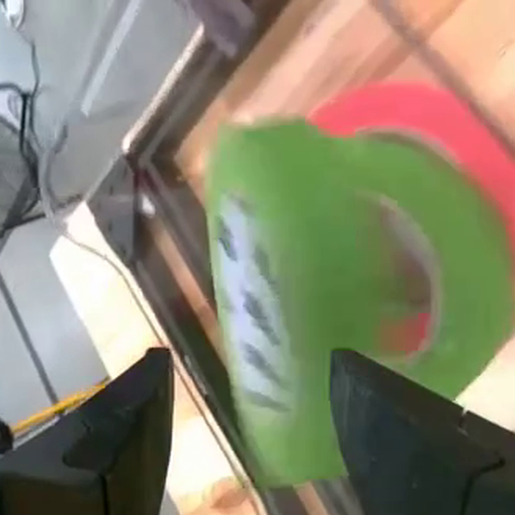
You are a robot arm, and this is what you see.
- Can you see if the red-pink roll located at (471, 149) is left of the fingertips? Answer yes or no.
= no
- What forward advance puts the fingertips level with the red-pink roll located at (471, 149) in cm? Leave out the unit.
= 10.6
- From the hand camera, give the red-pink roll located at (471, 149)'s vertical offset from the gripper centerline. I need it in cm. Leave out the unit. Use signs: + is up.
= 3.9
